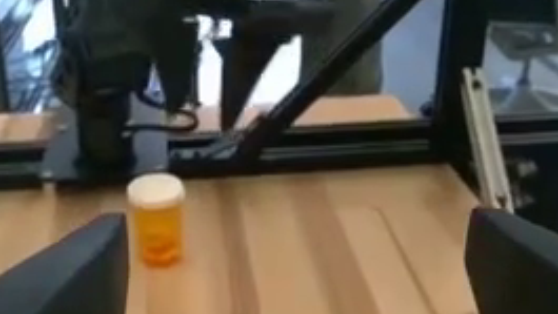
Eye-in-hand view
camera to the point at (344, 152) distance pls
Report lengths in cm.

71.9 centimetres

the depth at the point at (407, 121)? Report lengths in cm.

76.8 centimetres

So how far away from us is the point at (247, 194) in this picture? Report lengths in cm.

67.2 centimetres

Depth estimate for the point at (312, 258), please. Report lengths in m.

0.584 metres

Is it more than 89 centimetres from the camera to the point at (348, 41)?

no

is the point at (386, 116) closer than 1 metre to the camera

yes

